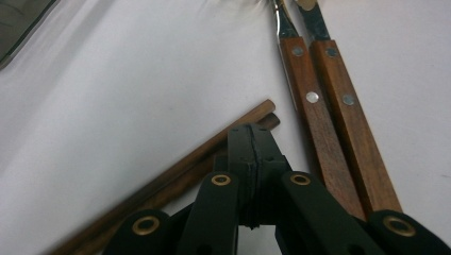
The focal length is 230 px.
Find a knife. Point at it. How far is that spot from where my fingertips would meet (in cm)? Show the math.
Where the fingertips would meet: pixel (245, 142), depth ≈ 11.4 cm
Knife: pixel (351, 122), depth ≈ 10.9 cm
Ahead = object depth - fingertip depth = 10.9 - 11.4 = -0.5 cm
Right of the fingertips ≈ 5.0 cm
Down from the fingertips ≈ -1.0 cm
Straight-line distance = √(ahead² + right² + down²) = √((-0.5)² + 5.0² + (-1.0)²) = 5.1 cm
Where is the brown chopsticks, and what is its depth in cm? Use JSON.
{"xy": [176, 175], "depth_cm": 10.9}
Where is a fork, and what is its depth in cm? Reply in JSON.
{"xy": [314, 117], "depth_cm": 11.0}
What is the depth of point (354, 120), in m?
0.109
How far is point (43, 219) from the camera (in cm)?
10.3
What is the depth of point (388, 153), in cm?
11.7
